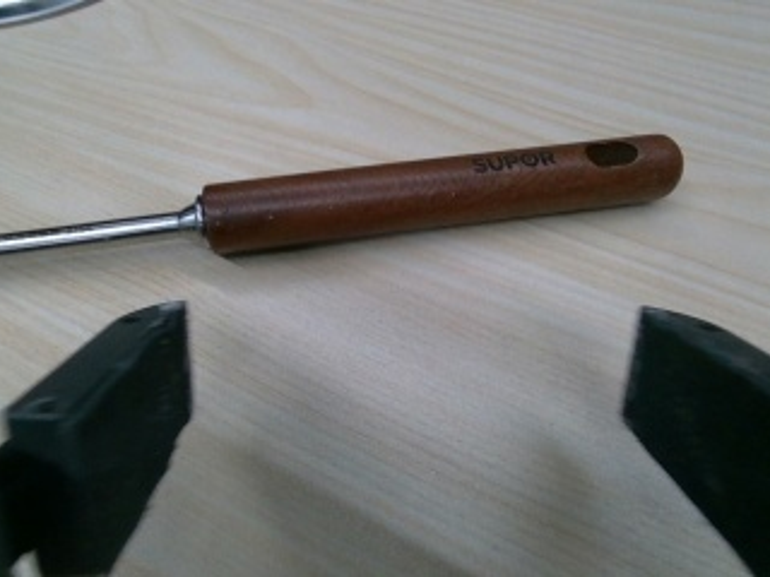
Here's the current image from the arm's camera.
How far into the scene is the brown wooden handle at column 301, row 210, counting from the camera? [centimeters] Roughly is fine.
The brown wooden handle at column 301, row 210 sits about 13 centimeters away.
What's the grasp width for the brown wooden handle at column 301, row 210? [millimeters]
17 millimeters
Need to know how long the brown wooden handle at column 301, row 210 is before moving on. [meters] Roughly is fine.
It's about 0.12 meters long.
